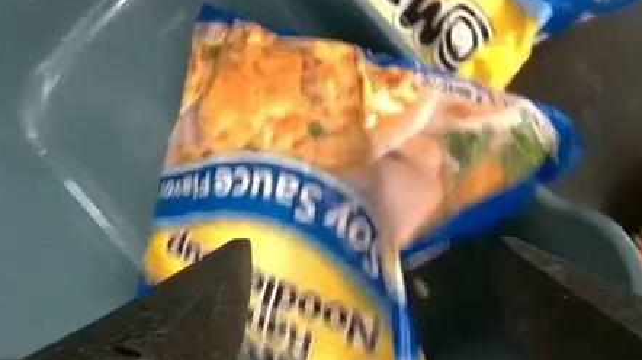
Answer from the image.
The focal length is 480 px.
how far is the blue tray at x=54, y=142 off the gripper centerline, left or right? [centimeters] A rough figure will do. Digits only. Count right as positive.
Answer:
-12
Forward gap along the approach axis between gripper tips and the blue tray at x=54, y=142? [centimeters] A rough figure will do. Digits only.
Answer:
8
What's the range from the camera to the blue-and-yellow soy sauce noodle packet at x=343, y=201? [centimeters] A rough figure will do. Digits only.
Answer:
11
